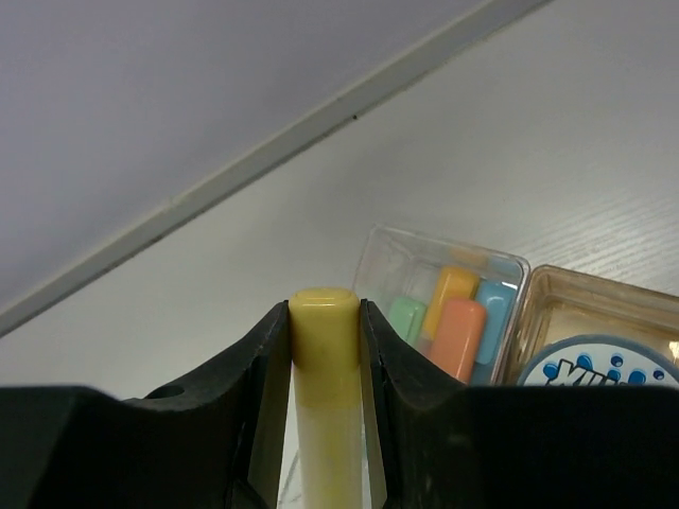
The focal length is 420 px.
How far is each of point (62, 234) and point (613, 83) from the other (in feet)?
1.43

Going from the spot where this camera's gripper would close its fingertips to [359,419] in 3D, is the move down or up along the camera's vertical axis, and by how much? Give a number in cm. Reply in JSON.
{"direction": "down", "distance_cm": 4.1}

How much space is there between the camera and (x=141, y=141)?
303 millimetres

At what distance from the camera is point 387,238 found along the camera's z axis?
11.06 inches

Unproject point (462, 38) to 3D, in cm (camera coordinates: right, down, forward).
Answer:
(8.4, -15.2, 28.8)

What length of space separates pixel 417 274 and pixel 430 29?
0.17 m

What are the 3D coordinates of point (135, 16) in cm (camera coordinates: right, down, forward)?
(-11.0, -12.8, 22.1)

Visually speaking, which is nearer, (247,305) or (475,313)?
(475,313)

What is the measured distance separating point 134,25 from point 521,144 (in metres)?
0.23

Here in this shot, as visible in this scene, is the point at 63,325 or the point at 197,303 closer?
the point at 197,303

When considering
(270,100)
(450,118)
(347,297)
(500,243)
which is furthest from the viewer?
(270,100)

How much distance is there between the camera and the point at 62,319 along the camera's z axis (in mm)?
420

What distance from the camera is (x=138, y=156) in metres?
0.32

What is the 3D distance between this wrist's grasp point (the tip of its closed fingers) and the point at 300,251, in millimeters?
164

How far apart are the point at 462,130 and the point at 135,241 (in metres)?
0.31

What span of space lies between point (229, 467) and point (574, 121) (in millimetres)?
262

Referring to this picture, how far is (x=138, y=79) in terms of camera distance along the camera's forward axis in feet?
0.84

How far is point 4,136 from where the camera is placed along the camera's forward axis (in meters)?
0.26

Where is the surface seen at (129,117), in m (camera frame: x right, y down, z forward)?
(-0.142, -0.095, 0.280)

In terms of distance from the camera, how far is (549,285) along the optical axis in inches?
7.17

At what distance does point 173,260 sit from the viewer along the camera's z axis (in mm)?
366

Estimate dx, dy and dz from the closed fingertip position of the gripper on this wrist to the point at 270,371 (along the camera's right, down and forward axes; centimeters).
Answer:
(-1.1, 0.6, -5.5)

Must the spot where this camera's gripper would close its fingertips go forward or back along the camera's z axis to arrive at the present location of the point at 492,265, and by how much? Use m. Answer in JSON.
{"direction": "forward", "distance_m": 0.068}

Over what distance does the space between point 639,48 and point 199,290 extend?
33.9 centimetres

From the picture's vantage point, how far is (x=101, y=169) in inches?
12.38

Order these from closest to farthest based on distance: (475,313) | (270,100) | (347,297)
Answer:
(347,297) → (475,313) → (270,100)

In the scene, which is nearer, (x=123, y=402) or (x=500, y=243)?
(x=123, y=402)
